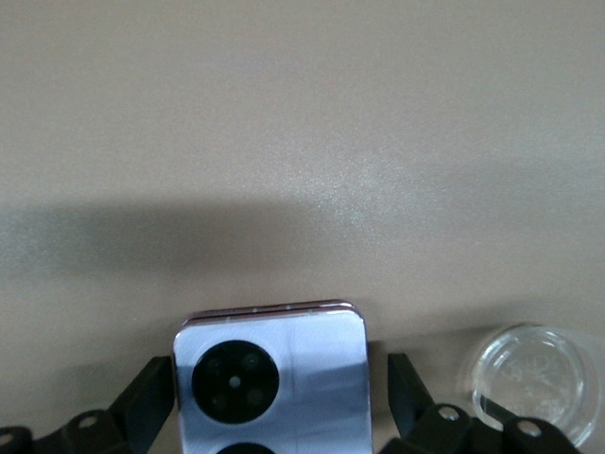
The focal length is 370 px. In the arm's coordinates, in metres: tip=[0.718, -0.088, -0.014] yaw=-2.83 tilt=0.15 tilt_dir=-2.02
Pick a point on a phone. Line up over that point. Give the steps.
Phone: at (283, 379)
Where the gripper would land: (280, 361)
Offset right in the image ≈ 0.001 m
Offset up in the image ≈ 0.002 m
Image right, in the arm's axes = (cos(yaw), sin(yaw)) = (cos(-2.83), sin(-2.83)) = (-0.952, -0.307)
Image up, in the arm's axes = (-sin(yaw), cos(yaw)) = (0.307, -0.952)
Move = offset right × image right + offset up × image up = 0.001 × (-0.952, -0.307) + 0.002 × (0.307, -0.952) = (0.000, -0.002) m
New position = tip + move = (0.718, -0.088) + (0.000, -0.002) = (0.718, -0.090) m
Length of the move = √(0.000² + (-0.002)²) = 0.002 m
Lined up to begin with (within 0.02 m)? 0.002 < 0.02, so yes
